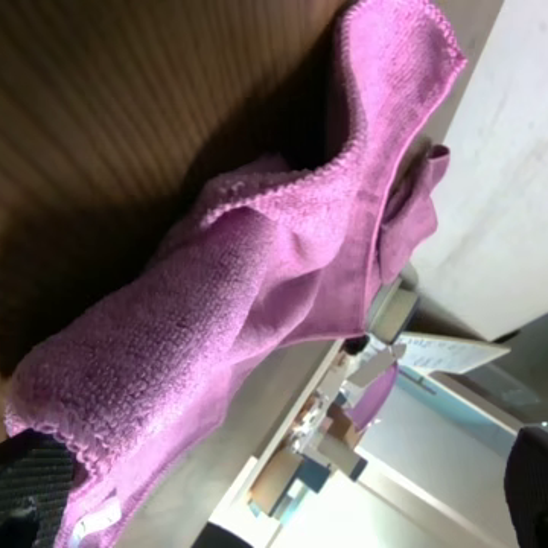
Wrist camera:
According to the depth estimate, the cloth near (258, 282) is 14.3 centimeters from the camera.
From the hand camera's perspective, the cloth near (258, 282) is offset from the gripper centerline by 0.7 centimeters up.
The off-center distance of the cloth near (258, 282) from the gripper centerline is 0.7 centimeters left.
